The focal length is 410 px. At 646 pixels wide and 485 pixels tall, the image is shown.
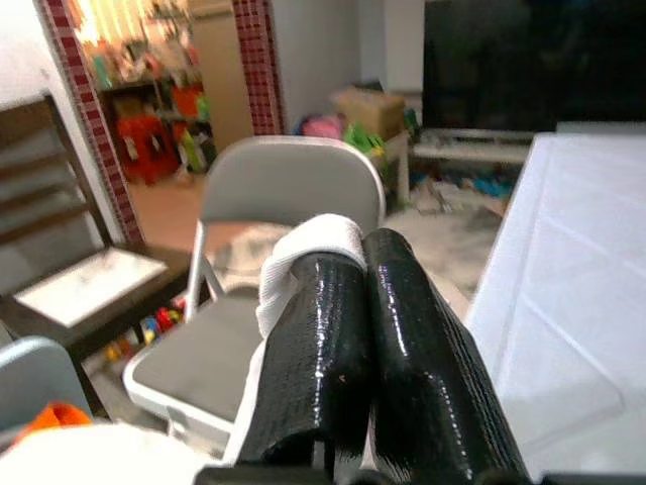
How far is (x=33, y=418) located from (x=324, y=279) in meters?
0.61

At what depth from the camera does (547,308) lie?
311 mm

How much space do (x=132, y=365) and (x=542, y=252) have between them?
0.74m

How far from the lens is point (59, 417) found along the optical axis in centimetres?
44.2

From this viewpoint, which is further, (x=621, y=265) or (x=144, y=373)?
(x=144, y=373)

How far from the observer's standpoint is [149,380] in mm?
748

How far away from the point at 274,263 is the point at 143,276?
40.61 inches

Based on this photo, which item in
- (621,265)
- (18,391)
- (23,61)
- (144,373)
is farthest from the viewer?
(23,61)

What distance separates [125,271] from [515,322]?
999 mm

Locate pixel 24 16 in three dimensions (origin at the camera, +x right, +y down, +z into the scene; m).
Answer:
(-0.769, -0.581, 1.038)

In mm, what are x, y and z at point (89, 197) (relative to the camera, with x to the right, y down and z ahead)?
(-689, -131, 1187)

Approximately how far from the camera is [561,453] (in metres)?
0.21

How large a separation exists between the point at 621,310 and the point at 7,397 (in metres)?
0.65

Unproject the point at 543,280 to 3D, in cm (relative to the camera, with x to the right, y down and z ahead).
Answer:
(18.8, 3.3, 34.5)

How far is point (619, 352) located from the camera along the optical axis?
0.27m

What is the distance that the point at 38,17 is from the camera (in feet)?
3.48

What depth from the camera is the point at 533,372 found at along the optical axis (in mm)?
258

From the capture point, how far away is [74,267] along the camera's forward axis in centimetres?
110.6

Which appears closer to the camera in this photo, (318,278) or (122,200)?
(318,278)

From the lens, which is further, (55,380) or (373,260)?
(55,380)

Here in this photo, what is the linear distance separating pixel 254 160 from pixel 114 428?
0.60m

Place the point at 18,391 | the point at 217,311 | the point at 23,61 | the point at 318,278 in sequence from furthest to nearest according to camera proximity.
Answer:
the point at 23,61, the point at 217,311, the point at 18,391, the point at 318,278

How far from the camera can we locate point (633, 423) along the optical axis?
0.22 m
